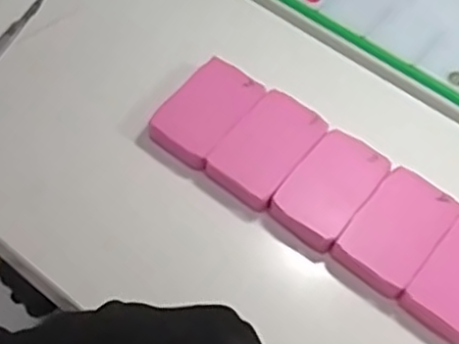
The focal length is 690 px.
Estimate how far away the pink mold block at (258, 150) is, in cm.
43.3
